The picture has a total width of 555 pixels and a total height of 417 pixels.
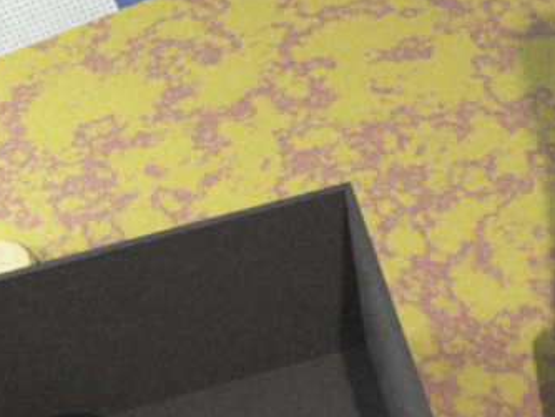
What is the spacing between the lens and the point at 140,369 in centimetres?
59.7

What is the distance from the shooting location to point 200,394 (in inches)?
25.28

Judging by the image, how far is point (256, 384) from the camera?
63.8cm

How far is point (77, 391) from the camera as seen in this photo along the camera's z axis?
0.602 meters
